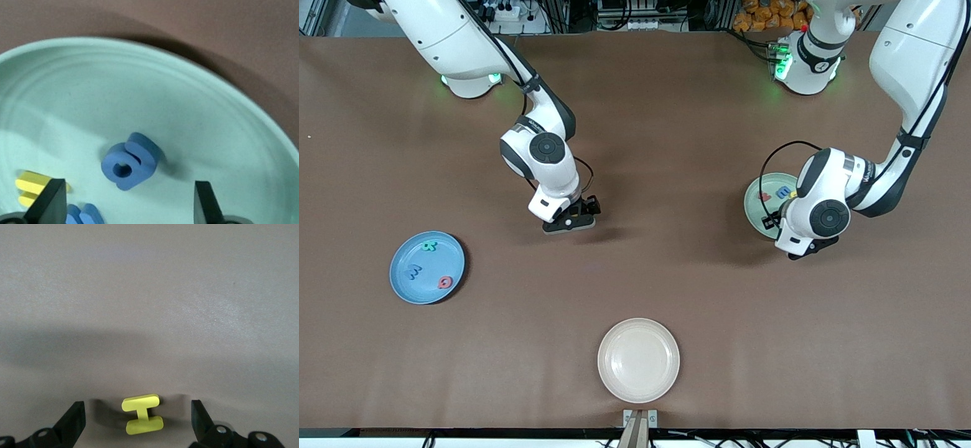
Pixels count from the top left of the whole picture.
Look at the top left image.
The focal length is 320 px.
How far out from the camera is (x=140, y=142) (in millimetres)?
166

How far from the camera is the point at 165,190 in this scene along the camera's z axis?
0.620ft

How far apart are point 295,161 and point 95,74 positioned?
9.6 centimetres

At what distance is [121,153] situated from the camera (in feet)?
0.557

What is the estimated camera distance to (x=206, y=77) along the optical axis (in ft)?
0.385

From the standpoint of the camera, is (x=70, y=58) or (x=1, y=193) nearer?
(x=70, y=58)

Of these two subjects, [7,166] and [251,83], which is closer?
[251,83]

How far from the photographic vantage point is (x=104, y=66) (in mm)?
154

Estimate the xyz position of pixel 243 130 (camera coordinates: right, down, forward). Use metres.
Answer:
(0.044, 0.008, 0.153)

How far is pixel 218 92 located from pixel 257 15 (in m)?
0.036

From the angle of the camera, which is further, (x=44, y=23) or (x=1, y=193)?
(x=1, y=193)

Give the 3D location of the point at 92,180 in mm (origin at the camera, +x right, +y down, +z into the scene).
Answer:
(-34, 41, 199)

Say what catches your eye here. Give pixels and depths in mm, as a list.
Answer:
- round pale mint-green plate (214,105): 150 mm

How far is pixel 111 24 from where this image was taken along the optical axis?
0.148 m

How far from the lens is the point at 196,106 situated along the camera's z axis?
6.07 inches

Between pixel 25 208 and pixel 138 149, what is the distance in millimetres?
105

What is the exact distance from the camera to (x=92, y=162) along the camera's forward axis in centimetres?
19.1

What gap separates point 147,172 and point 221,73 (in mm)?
64
